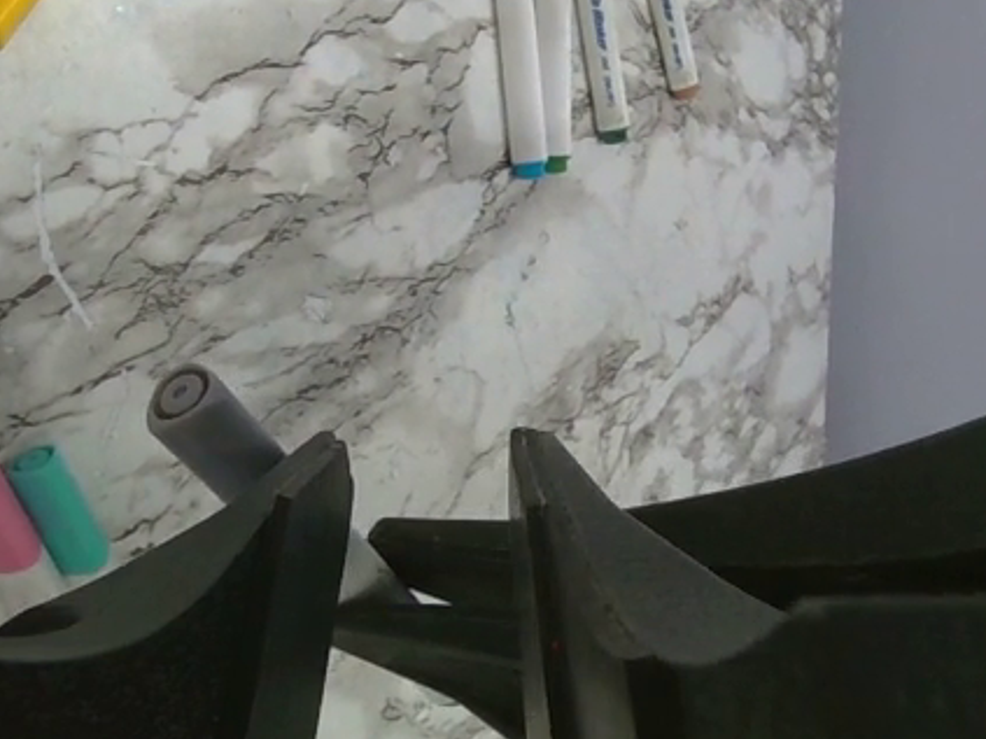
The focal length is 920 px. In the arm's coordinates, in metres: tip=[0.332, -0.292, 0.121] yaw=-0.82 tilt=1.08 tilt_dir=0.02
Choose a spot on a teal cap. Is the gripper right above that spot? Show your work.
Teal cap: at (45, 486)
Where the gripper would land: (79, 373)
Offset right in the image ~ -0.013 m
Offset up in the image ~ -0.023 m
Image right, in the arm's axes = (cos(yaw), sin(yaw)) = (cos(-0.82), sin(-0.82)) = (0.682, -0.731)
Image up, in the arm's axes = (-sin(yaw), cos(yaw)) = (0.731, 0.682)
Move = offset right * image right + offset up * image up = -0.013 * (0.682, -0.731) + (-0.023) * (0.731, 0.682) = (-0.026, -0.006) m
Target = tip + move = (0.332, -0.292) + (-0.026, -0.006) = (0.306, -0.298) m
Length of the move = sqrt((-0.026)**2 + (-0.006)**2) = 0.027 m
Lined up (within 0.02 m)? 0.027 >= 0.02, so no
